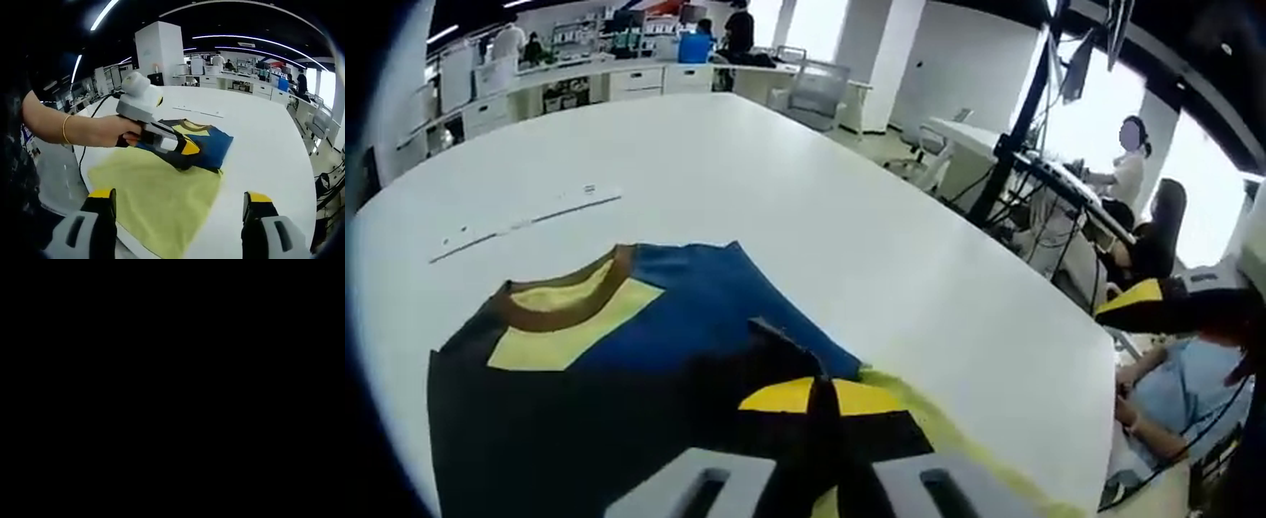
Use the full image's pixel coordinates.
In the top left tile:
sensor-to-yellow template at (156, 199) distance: 22.3 cm
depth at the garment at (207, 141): 36.5 cm
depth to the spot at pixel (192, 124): 46.3 cm
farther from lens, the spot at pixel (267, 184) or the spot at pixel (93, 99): the spot at pixel (93, 99)
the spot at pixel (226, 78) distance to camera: 197.2 cm
